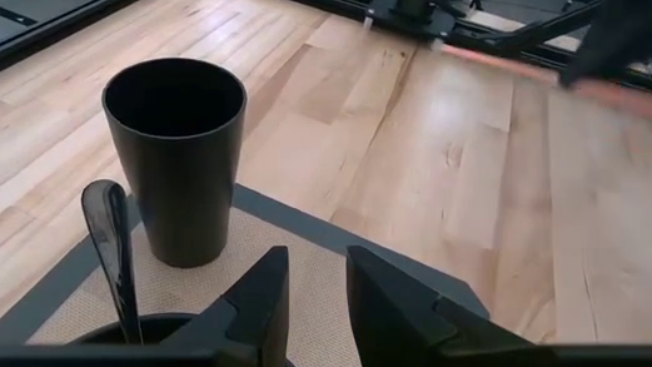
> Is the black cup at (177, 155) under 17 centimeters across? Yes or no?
yes
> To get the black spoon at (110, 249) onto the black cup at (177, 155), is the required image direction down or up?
up
